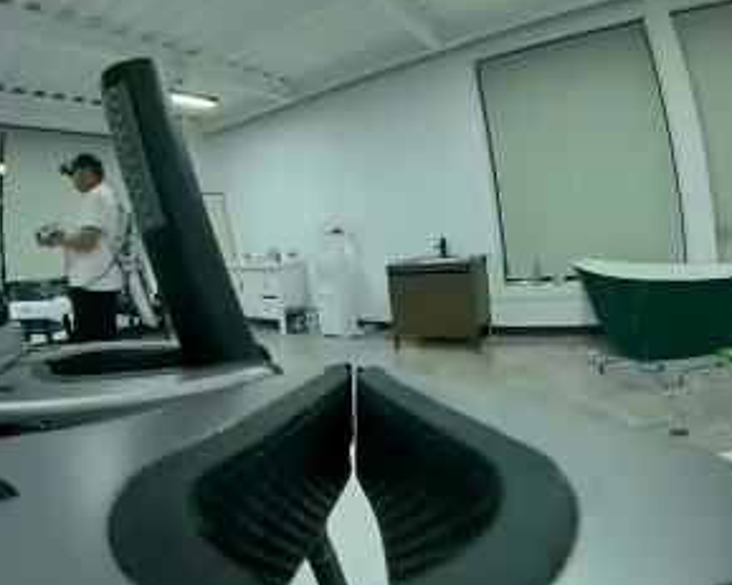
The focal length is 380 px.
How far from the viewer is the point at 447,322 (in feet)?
15.275

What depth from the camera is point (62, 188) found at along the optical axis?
5.450m

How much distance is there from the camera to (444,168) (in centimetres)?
488.4

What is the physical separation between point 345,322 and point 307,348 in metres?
0.677

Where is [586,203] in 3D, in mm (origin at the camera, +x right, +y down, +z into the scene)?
(2706, -943, 4268)

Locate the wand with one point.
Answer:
(170, 208)

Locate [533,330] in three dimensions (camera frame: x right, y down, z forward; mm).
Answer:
(2035, 532, 4679)

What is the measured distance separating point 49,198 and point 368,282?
5.658 m

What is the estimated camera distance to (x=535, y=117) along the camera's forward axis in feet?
14.098

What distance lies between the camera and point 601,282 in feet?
11.745

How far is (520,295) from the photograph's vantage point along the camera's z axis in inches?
185.68

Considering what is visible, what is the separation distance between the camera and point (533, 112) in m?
4.289

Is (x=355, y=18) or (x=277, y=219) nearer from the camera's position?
(x=355, y=18)

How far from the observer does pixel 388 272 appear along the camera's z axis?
192.51 inches

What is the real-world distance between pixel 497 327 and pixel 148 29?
610.6 centimetres

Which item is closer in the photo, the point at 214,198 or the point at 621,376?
the point at 621,376

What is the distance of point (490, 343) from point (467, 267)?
0.928 metres

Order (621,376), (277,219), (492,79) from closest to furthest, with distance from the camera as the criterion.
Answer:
(621,376) < (492,79) < (277,219)
